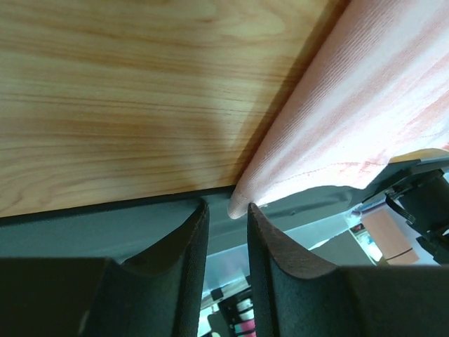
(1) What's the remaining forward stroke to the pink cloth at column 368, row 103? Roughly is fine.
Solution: I'd say 1 centimetre.
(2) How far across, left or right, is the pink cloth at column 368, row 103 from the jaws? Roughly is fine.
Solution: Looks like 6 centimetres to the right.
